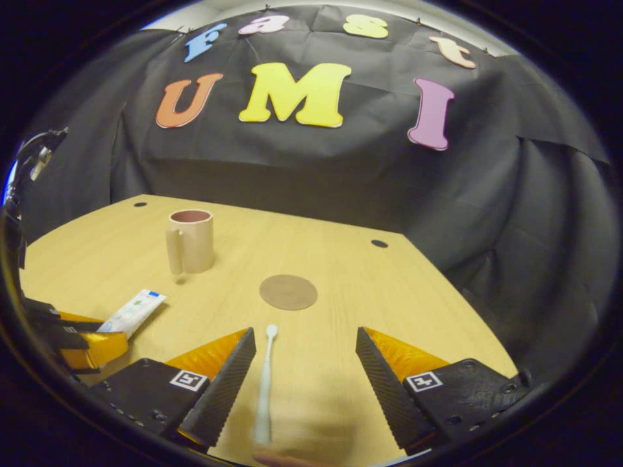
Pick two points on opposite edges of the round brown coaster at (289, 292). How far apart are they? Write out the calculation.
Physical span ≈ 9.0 cm
Edges: (259, 292), (317, 292)
Span in the image = 317 − 259 = 58 px
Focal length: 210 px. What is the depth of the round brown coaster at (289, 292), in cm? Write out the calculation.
Depth = focal length × physical span ÷ span in the image = 210 × 9.0 ÷ 58 = 32.6 cm
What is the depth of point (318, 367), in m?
0.19
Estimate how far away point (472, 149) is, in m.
0.50
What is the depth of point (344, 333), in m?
0.24
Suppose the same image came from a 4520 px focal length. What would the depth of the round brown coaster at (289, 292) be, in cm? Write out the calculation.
Depth = focal length × physical span ÷ span in the image = 4520 × 9.0 ÷ 58 = 701.4 cm
